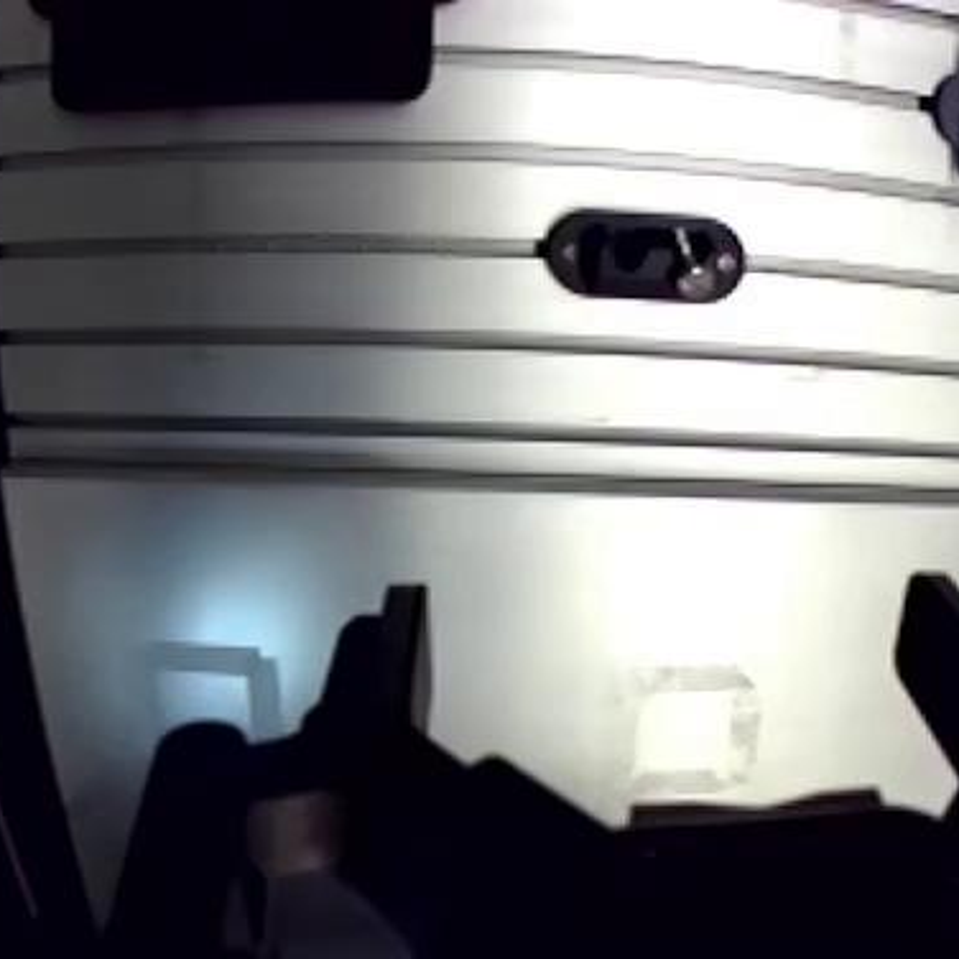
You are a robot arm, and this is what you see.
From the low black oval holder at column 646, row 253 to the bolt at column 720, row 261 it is 4 centimeters.
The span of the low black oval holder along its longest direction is 11 centimeters.
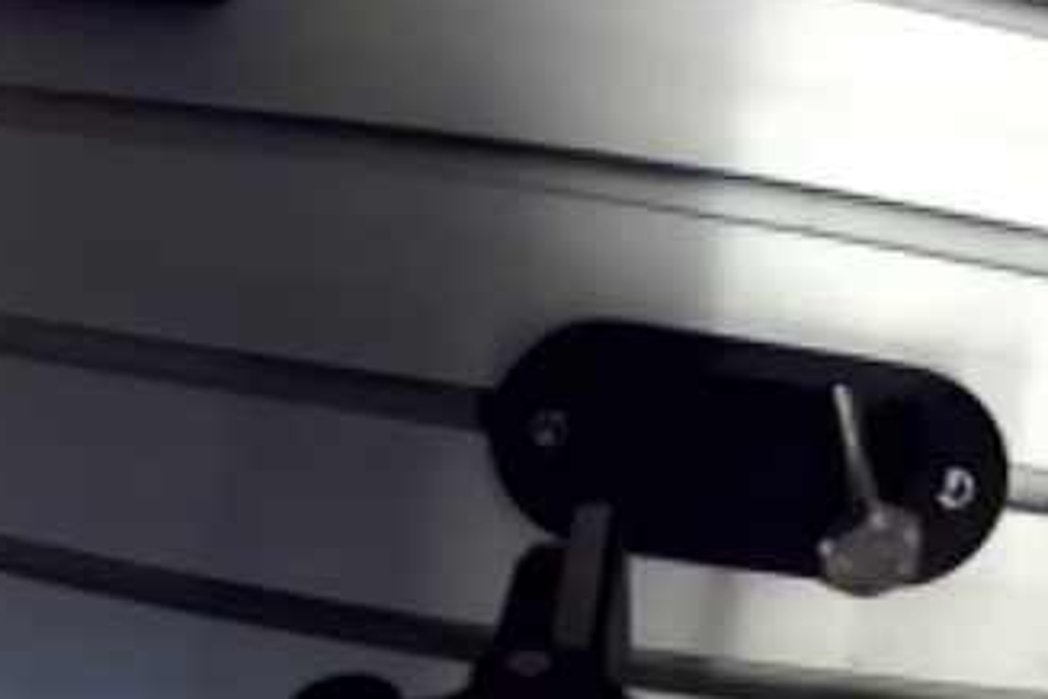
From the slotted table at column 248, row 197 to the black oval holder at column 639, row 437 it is 9 centimeters.
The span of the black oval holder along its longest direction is 11 centimeters.
